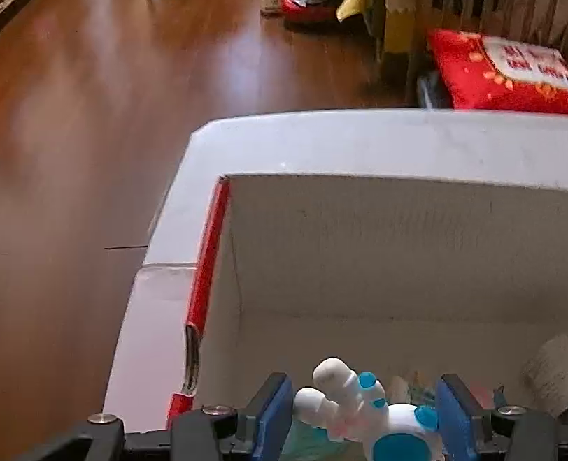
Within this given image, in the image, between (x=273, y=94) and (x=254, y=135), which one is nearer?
(x=254, y=135)

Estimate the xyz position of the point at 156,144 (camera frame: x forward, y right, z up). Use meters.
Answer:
(1.732, -0.436, 0.292)

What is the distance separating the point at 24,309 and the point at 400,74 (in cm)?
155.6

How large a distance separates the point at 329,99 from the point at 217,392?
177.7cm

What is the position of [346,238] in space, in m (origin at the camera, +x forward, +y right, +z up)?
(0.273, 0.033, -0.004)

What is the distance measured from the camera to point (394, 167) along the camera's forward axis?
0.425 m

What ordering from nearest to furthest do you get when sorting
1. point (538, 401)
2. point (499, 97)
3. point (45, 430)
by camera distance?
point (538, 401)
point (499, 97)
point (45, 430)

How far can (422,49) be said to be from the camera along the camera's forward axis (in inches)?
46.49

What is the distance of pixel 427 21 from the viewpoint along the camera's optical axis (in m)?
1.134

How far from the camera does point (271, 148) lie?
0.443m

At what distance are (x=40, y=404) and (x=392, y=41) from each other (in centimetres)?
163.4

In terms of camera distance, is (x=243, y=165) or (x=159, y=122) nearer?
(x=243, y=165)

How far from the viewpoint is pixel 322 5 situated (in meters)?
2.263

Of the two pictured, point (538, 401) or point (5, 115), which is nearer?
point (538, 401)

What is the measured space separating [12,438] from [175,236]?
0.932 metres

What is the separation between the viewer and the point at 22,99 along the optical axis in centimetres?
200.3

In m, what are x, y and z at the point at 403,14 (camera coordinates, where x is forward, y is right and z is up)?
(1.698, 0.397, 0.765)

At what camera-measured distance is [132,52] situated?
2243 mm

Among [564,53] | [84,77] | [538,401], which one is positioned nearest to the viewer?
[538,401]

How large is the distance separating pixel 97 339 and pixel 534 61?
1.174 m

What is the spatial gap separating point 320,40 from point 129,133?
3.259 ft

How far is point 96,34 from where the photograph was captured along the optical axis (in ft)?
7.935

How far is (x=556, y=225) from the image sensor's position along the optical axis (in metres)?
0.253
